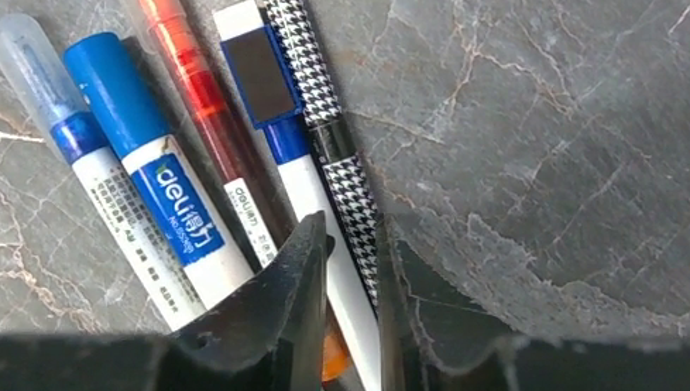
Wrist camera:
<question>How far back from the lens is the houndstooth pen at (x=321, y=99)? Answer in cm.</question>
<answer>15.4 centimetres.</answer>
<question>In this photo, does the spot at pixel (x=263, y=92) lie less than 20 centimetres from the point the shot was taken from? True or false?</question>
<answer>True.</answer>
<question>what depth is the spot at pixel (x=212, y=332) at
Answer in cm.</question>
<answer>7.9 centimetres.</answer>
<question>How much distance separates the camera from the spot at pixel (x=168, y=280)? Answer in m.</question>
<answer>0.163 metres.</answer>
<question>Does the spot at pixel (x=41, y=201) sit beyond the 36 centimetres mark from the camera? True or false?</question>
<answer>False.</answer>
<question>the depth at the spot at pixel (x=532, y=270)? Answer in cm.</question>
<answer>15.9 centimetres.</answer>
